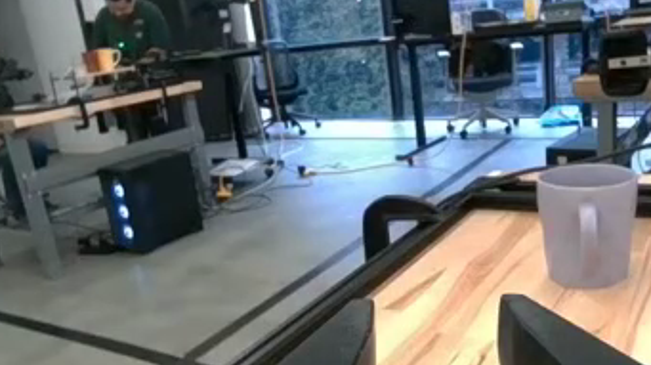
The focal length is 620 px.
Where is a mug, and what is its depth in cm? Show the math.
Position in the image: (585, 192)
Opposite edges: (543, 226), (632, 226)
Apparent size = 632 - 543 = 89 px
Physical size ≈ 8.0 cm
Distance from the camera = focal length * physical size / apparent size = 620 * 8.0 / 89 = 55.7 cm
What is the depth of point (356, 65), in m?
5.496
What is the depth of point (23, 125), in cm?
283.3
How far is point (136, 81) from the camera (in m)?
3.461
